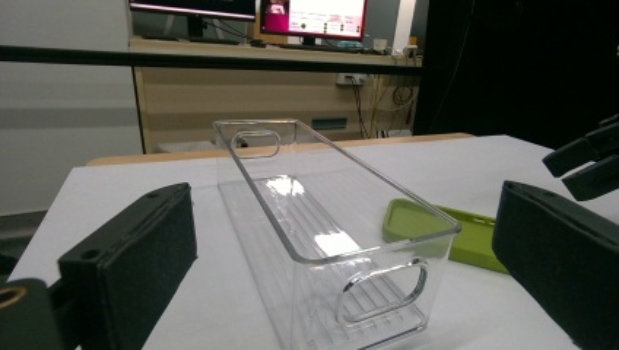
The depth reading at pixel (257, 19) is 1.77 metres.
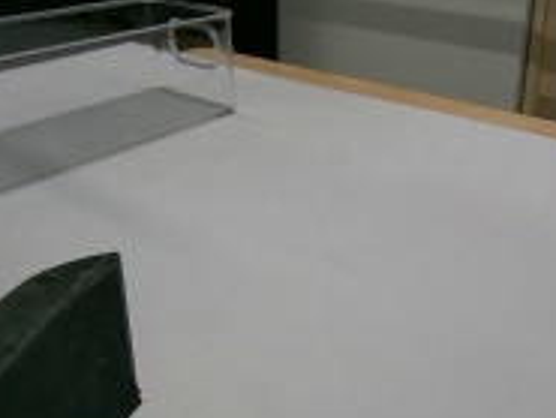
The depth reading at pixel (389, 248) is 0.32 metres.
